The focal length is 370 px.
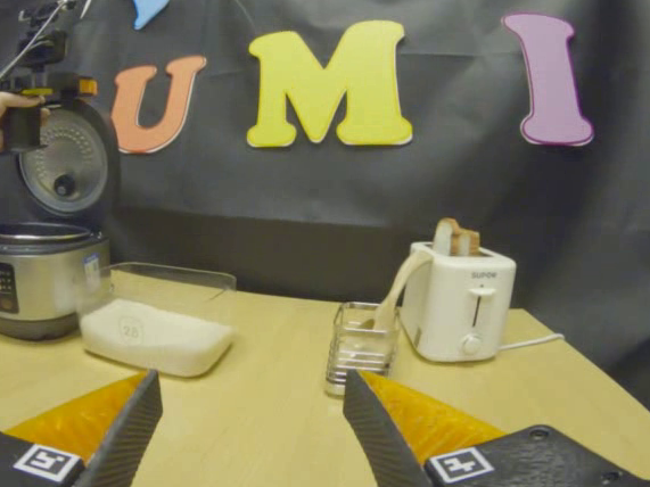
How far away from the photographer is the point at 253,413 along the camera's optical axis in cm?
33.7

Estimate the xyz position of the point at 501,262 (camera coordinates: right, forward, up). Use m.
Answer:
(0.231, 0.449, -0.026)

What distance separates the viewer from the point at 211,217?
2.659ft

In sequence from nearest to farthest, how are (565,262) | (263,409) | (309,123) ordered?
(263,409), (565,262), (309,123)

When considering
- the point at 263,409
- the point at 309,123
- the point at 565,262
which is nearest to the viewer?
the point at 263,409

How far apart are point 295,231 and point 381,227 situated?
0.576 feet

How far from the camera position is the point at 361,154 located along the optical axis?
0.71m

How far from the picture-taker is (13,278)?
36.2cm

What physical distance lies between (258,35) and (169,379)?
2.734ft

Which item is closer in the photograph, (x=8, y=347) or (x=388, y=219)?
(x=8, y=347)

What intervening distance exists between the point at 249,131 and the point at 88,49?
2.430 ft

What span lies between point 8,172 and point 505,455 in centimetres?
117.8

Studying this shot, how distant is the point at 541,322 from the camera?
64.2 cm

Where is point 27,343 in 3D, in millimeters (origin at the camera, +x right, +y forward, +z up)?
(-409, 387, -165)

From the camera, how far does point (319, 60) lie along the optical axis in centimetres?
72.1

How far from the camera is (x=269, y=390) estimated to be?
39.1 centimetres

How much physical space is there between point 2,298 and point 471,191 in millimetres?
785

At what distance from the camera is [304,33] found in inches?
28.56

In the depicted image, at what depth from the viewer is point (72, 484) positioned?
5.2 cm

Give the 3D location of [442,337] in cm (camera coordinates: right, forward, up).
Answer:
(15.6, 45.8, -13.5)

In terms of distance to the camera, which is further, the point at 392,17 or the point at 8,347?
the point at 392,17

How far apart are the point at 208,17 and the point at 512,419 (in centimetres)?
111.7

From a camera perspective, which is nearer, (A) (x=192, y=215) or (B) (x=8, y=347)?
(B) (x=8, y=347)
